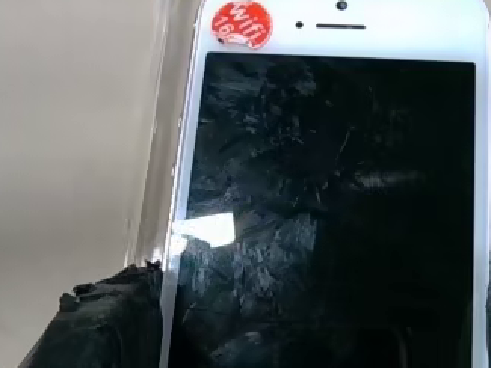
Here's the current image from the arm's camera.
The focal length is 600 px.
The distance between the camera and the small red sticker @ (x=242, y=23) comes out to 111 mm.
For the small red sticker @ (x=242, y=23), the width is 11 mm.
